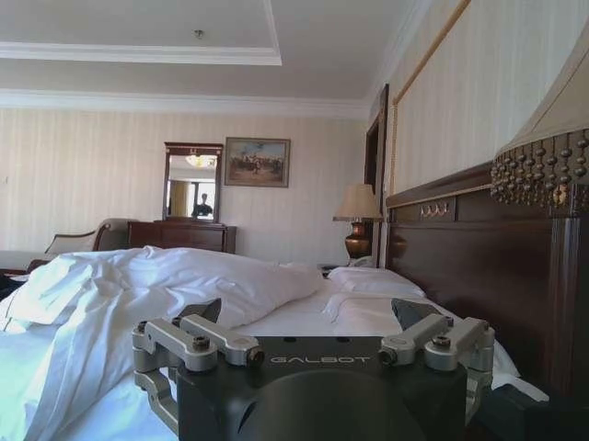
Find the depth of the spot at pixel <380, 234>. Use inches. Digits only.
126.1

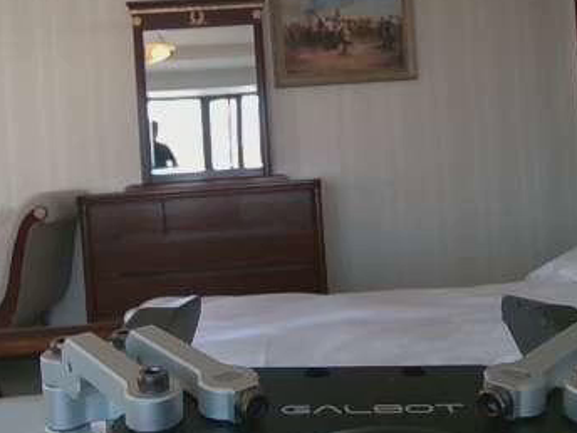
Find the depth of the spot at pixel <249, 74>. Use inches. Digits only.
140.0

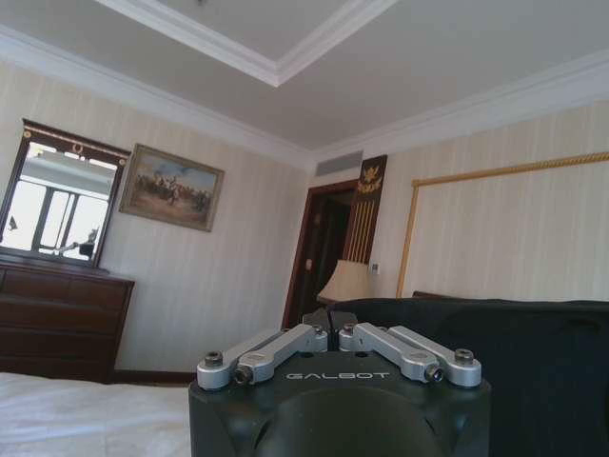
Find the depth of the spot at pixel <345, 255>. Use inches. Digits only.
126.6

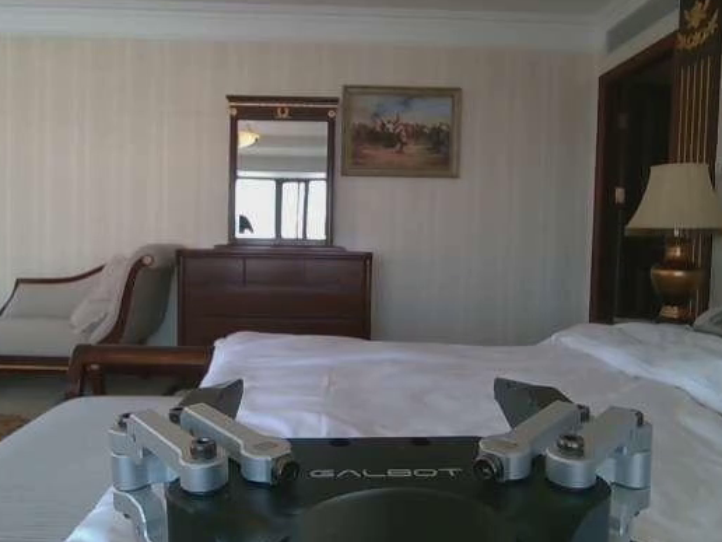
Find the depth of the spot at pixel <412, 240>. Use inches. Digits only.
148.2

